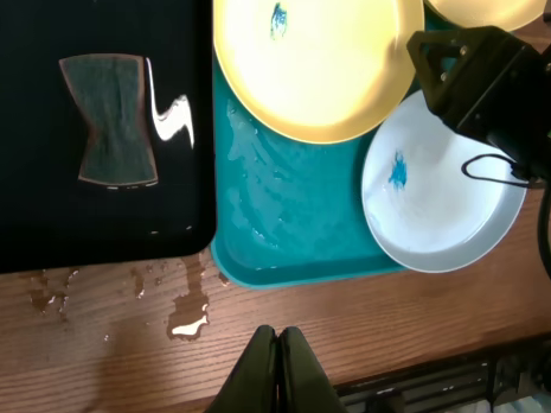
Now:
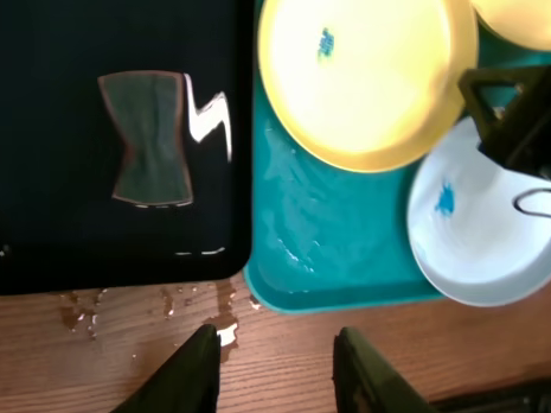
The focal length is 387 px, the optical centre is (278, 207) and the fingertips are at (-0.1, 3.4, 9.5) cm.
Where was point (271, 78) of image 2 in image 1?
[227, 55]
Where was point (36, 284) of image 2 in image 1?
[3, 266]
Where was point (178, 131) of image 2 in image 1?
[141, 112]
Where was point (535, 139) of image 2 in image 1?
[483, 104]
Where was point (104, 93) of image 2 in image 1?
[65, 75]
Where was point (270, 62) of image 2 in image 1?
[227, 42]
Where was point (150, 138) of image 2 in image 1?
[113, 119]
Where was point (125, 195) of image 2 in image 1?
[89, 176]
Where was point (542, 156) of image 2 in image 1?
[489, 121]
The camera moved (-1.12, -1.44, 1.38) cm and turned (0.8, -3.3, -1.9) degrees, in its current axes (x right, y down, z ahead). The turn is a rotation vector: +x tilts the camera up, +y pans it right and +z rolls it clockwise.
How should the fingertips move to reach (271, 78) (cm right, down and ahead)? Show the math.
Same point in image 1: (227, 55)
Lens distortion: small, but the parallax is too slight for a reliable depth
Estimated depth ≈ 28.7 cm
Right of the camera = (x - centre x) · depth / focal length = (271 - 278) · 28.7 / 387 = -0.5 cm
Down from the camera = (y - centre y) · depth / focal length = (78 - 207) · 28.7 / 387 = -9.6 cm
From the fingertips = (right, down, depth) - fingertips = (-0.5, -9.6, 28.7) - (-0.1, 3.4, 9.5) = (-0.4, -13.0, 19.2) cm
If I closed now, would that point be between the fingertips? no
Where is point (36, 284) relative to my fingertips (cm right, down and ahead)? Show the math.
Same point in image 1: (3, 266)
Lens distortion: small
With the camera's turn undone = (3, 266) rotated by (-0.8, 3.3, 1.9) degrees = (33, 261)
Disparity in y = 261 - 284 = -23 px
Pixels from centre = 261 - 207 = 54 px
Depth = (focal length · move down - pixels from centre · move ahead) / disparity = (387 · (-1.44) - 54 · 1.38) / (-23) = (-557.28 - 74.52) / (-23) = -631.8 / (-23) = 27.5 cm
Right of the camera ≈ -17.5 cm
Down from the camera ≈ 5.5 cm
From the fingertips = (right, down, depth) - fingertips = (-17.5, 5.5, 27.5) - (-0.1, 3.4, 9.5) = (-17.4, 2.1, 18.0) cm
If I closed now, would that point be between the fingertips? no
